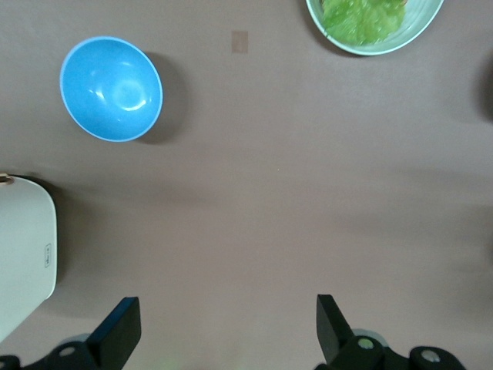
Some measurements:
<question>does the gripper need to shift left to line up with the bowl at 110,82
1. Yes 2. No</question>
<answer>1</answer>
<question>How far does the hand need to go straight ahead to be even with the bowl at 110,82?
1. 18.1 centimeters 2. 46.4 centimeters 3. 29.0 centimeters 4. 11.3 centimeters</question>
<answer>3</answer>
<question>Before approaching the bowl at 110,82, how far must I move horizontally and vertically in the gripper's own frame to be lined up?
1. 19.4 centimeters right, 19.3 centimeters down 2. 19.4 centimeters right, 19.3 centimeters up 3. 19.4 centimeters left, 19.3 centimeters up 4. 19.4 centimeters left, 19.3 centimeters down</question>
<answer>3</answer>
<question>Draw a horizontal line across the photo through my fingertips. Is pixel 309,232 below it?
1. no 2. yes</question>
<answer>1</answer>
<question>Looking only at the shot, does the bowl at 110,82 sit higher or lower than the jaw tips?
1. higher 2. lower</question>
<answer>1</answer>
